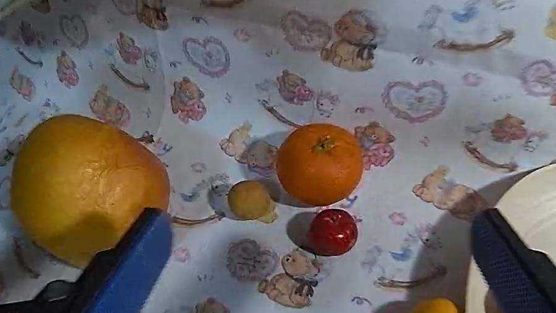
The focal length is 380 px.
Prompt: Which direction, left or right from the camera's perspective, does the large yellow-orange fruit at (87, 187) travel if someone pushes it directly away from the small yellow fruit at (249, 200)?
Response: left

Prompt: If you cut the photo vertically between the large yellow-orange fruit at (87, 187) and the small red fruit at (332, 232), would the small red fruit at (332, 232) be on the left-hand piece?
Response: no

